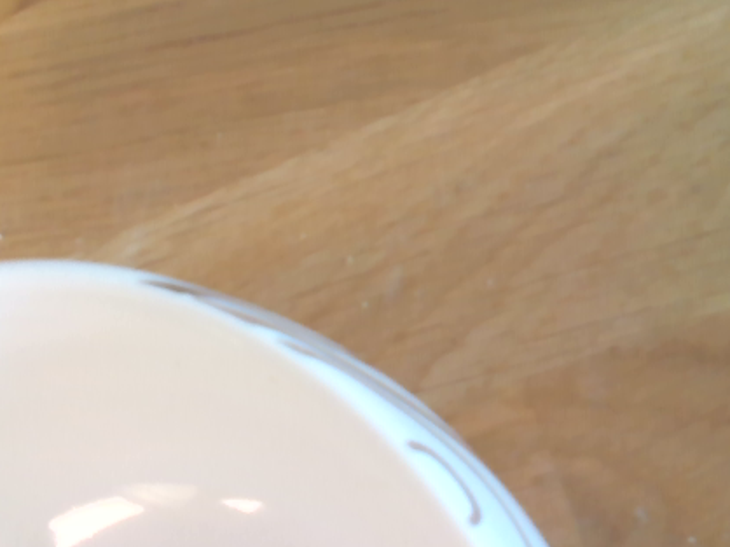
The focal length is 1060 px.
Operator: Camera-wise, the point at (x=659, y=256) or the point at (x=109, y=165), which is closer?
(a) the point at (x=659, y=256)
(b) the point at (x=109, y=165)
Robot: a
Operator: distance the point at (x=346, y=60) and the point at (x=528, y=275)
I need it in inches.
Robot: 2 in
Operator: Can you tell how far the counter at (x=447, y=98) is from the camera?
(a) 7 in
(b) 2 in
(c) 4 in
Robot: a
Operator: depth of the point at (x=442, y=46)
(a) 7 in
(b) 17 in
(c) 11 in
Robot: a
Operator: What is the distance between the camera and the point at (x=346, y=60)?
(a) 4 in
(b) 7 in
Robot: b
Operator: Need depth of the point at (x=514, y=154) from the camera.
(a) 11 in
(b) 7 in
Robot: b
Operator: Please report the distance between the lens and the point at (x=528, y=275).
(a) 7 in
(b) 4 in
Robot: a
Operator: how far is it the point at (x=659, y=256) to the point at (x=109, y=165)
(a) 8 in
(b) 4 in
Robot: b
